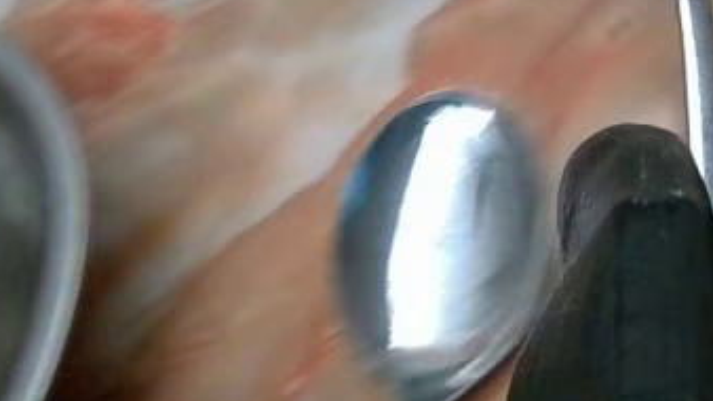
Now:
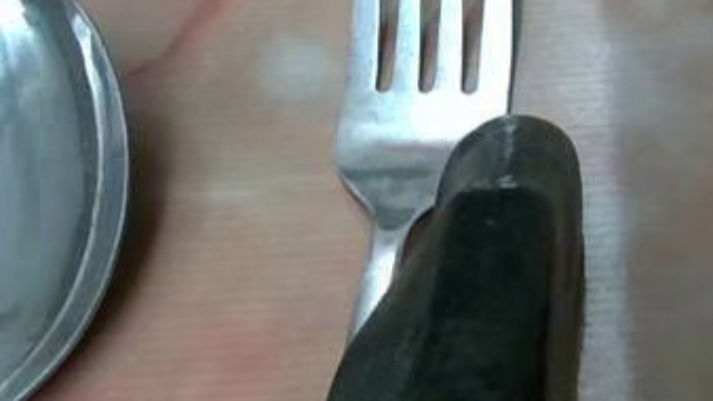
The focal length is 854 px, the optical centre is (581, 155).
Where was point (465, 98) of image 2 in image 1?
moved
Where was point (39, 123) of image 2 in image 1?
[495, 188]
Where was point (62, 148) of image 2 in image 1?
[508, 205]
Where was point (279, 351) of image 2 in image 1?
hidden
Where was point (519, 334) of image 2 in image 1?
on the gripper
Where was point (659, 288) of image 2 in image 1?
out of view
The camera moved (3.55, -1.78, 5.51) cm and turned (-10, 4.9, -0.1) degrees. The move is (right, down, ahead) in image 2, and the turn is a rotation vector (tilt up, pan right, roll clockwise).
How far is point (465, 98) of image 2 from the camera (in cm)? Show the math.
In image 1: it moved, so can't triangulate
Estimated depth ≈ 11.8 cm
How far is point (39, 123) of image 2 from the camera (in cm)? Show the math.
In image 1: (495, 188)
Lens distortion: small
With the camera's turn undone = (495, 188) rotated by (10, -4.9, 0.1) degrees = (419, 37)
Disparity in x = 419 − 39 = 380 px
Pixels from centre = 419 − 581 = -162 px
Depth = (focal length × move right − pixels from centre × move ahead) ÷ disparity = (854 × 3.55 − (-162) × 5.51) ÷ 380 = (3031.7 − (-892.62)) ÷ 380 = 3924.32 ÷ 380 = 10.3 cm
